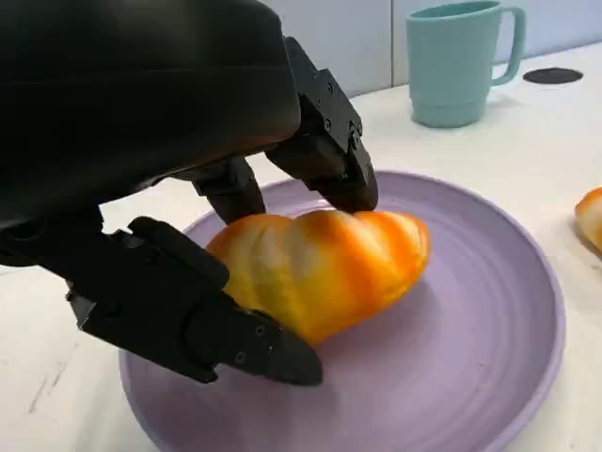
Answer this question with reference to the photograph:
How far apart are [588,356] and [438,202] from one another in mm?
106

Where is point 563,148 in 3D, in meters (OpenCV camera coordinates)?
(0.205, -0.063, 0.292)

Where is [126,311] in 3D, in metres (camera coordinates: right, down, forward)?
(-0.042, 0.019, 0.085)

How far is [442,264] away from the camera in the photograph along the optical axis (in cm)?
20.4

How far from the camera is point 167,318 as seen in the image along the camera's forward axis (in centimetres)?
9.2

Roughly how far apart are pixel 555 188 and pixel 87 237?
0.279 meters

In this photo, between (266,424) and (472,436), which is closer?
(472,436)

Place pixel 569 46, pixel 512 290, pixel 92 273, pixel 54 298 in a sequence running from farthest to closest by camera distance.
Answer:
pixel 569 46 > pixel 54 298 > pixel 512 290 > pixel 92 273

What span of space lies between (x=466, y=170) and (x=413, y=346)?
0.568 ft

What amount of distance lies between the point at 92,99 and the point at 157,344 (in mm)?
60

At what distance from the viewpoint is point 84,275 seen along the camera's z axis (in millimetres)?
79

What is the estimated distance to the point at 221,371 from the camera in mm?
171

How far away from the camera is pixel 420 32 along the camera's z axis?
1.019ft

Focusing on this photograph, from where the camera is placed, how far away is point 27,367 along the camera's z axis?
0.657ft

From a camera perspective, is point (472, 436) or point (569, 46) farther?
point (569, 46)

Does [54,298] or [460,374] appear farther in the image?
[54,298]

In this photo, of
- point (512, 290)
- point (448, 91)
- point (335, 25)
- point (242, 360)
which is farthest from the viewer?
point (335, 25)

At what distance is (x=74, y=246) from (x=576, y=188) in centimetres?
28.9

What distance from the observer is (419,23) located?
0.306 metres

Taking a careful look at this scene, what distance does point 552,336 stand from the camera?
13.6 centimetres

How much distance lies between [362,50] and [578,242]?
0.331 meters

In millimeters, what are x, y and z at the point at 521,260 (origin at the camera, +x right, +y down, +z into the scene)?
(103, 16, 176)

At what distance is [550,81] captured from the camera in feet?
1.343
